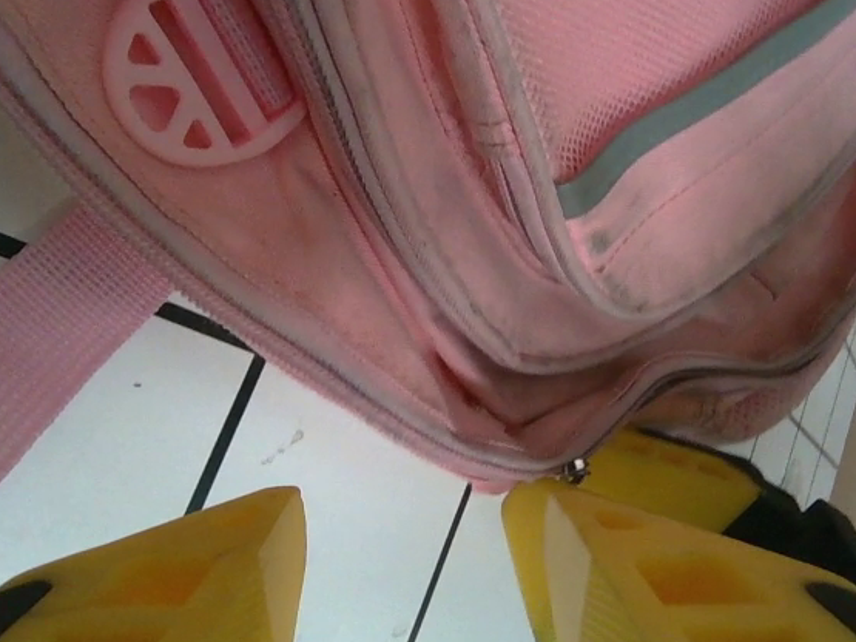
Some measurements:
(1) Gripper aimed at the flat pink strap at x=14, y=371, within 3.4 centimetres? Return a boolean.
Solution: False
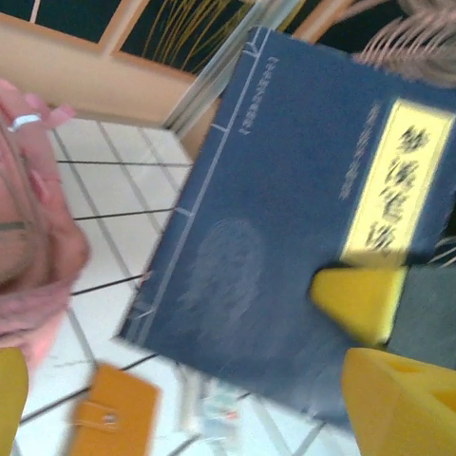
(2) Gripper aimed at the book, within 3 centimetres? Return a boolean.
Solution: False
